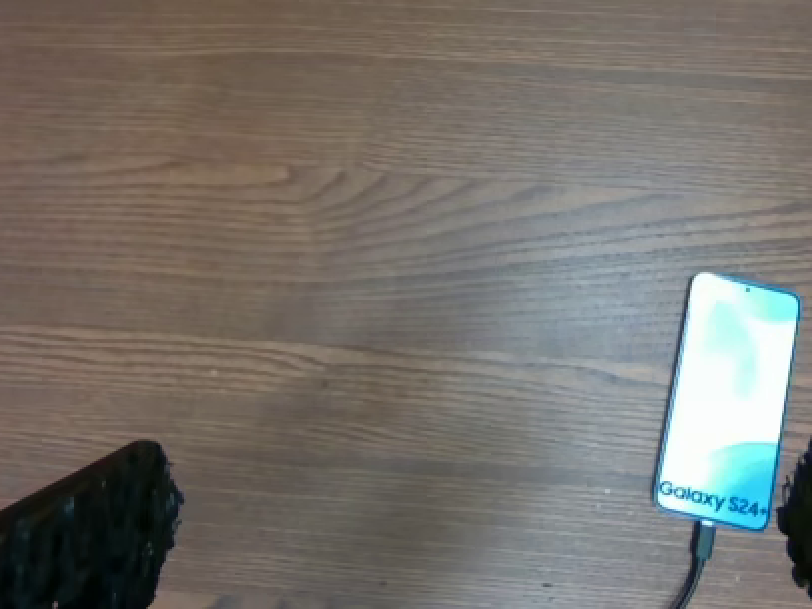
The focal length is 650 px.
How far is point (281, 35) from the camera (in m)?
0.483
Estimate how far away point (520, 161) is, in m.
0.467
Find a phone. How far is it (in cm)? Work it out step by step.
Position in the image: (724, 417)
Edges: (709, 518), (748, 283)
Apparent size = sqrt((748 - 709)**2 + (518 - 283)**2) = 238 px
Physical size ~ 15.6 cm
Depth = focal length * physical size / apparent size = 650 * 15.6 / 238 = 42.6 cm
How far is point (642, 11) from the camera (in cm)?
49.1
